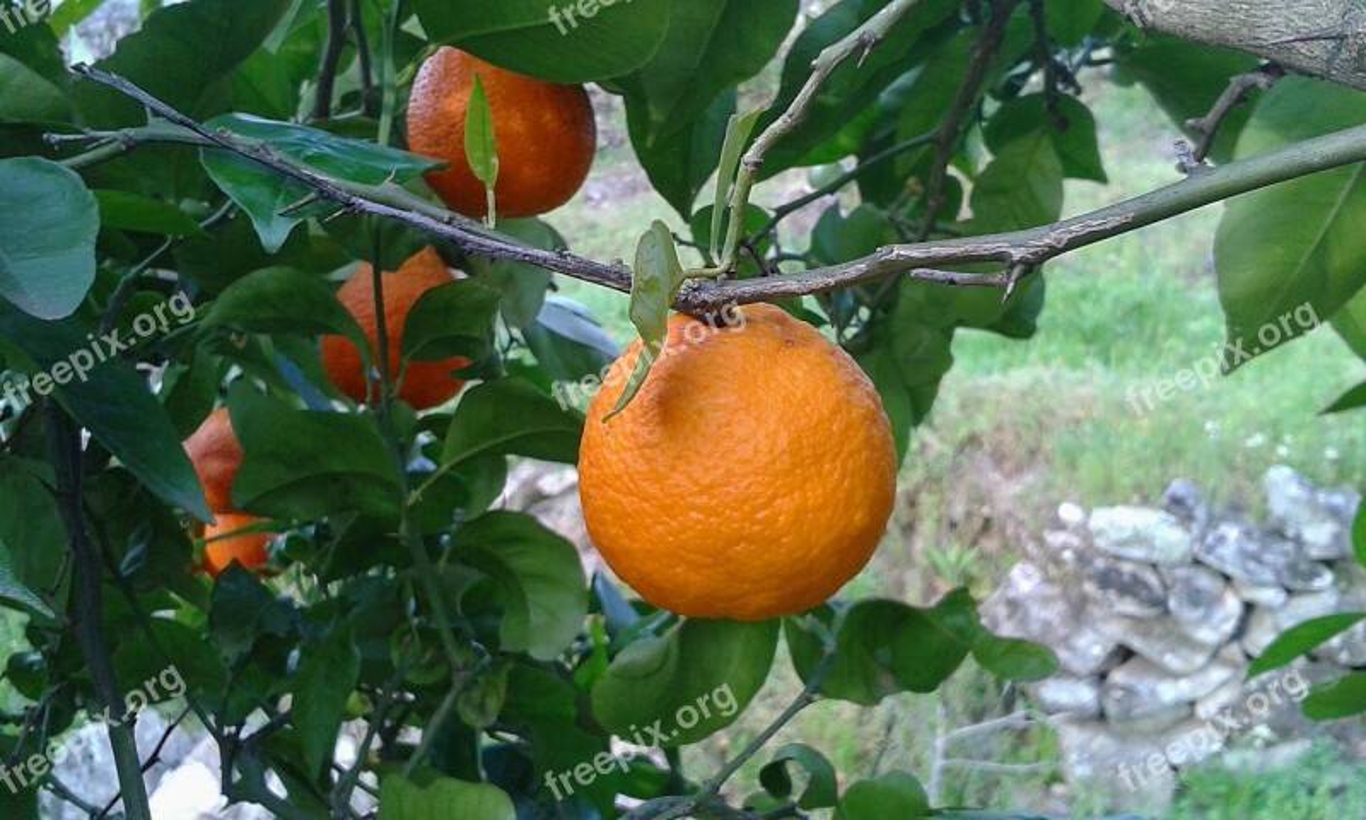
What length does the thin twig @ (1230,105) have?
about 0.036 m
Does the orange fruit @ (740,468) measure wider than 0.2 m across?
nope
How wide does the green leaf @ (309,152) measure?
about 0.032 m
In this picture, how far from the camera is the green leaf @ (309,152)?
about 0.546 m
